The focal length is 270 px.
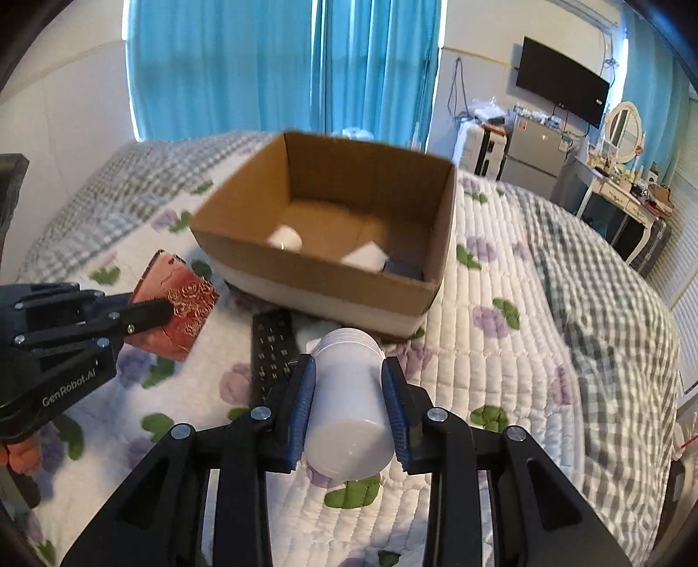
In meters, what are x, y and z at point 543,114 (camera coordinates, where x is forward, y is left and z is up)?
(1.098, -1.259, 1.151)

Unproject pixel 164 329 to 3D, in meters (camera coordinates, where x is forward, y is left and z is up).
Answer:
(0.155, 0.128, -0.025)

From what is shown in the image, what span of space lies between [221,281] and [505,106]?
2.084m

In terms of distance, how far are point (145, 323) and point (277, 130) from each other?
5.896 ft

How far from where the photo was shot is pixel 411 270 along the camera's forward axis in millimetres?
267

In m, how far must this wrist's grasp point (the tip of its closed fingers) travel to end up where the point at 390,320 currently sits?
0.105

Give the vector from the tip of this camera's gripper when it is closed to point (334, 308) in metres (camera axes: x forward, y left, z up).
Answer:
(0.109, 0.014, 0.023)

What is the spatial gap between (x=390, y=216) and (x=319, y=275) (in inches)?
7.95

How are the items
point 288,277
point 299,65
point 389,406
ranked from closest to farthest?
1. point 389,406
2. point 288,277
3. point 299,65

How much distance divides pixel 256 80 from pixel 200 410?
1.624 meters

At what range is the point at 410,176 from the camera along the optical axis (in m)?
0.302

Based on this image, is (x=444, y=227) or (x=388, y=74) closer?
(x=444, y=227)

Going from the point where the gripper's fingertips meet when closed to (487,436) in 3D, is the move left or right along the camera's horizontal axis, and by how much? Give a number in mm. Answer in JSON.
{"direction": "right", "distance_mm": 40}

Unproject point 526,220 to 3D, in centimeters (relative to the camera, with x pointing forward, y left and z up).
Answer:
(37.9, -30.8, 12.5)

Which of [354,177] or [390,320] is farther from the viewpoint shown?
[354,177]

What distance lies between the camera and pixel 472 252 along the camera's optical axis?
12.87 inches

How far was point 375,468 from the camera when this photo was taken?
0.274ft

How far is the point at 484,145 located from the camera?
1293mm

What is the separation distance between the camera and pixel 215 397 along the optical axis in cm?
21.6

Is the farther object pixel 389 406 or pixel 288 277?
pixel 288 277

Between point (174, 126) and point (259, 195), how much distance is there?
108.2cm

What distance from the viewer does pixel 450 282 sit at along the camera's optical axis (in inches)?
11.63

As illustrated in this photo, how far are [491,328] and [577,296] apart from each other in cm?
16.3

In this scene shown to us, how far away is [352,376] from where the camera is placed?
0.104 m

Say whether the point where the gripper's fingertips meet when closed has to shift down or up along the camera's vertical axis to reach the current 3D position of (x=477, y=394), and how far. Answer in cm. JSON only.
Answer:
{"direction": "down", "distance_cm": 5.2}

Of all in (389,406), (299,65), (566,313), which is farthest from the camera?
(299,65)

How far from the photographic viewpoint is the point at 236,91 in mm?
1023
